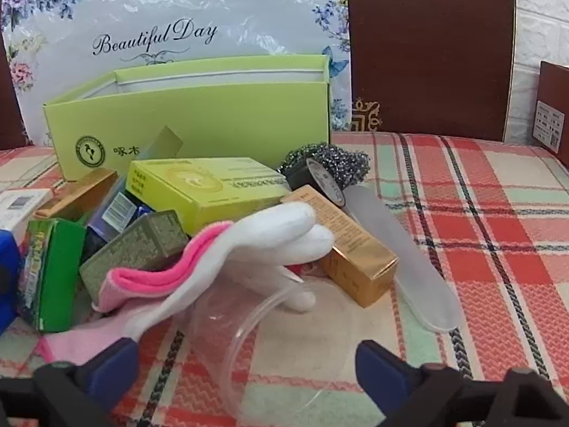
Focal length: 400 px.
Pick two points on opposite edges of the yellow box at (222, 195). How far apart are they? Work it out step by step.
Real size ≈ 9.7 cm
Edge pixels: (137, 198), (287, 194)
Size in pixels = sqrt((287 - 137)^2 + (198 - 194)^2) = 150 px
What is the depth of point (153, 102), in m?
0.33
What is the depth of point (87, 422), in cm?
6.5
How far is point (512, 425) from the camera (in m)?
0.06
